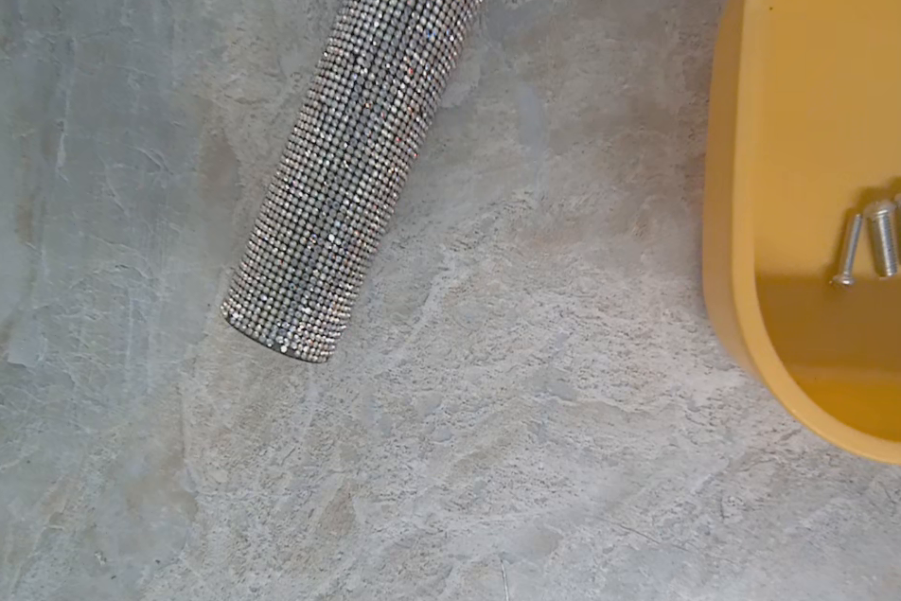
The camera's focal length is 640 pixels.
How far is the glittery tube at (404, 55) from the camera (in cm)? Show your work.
True size ≈ 3.6 cm
Opposite edges: (333, 25), (450, 75)
Size in the image = √((450 - 333)² + (75 - 25)²) = 127 px
Distance = focal length · true size / size in the image = 640 · 3.6 / 127 = 18.1 cm
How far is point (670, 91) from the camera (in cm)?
21.6
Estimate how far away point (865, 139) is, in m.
0.210
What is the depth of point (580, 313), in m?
0.224
